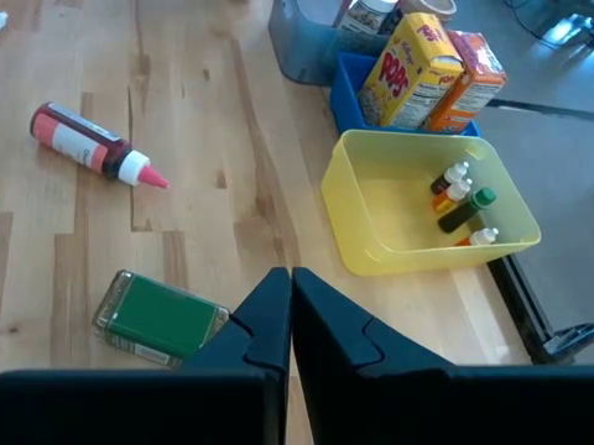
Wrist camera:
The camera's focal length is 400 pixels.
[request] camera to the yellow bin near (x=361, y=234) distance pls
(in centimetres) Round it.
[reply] 34 centimetres
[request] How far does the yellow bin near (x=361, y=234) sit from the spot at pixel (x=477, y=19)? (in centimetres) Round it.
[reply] 255 centimetres
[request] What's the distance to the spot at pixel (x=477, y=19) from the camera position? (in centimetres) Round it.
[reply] 239 centimetres
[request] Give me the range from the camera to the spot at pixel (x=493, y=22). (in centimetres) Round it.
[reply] 241 centimetres
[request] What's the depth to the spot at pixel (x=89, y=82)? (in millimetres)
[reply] 380 millimetres
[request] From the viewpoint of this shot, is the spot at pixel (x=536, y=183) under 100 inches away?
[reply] yes
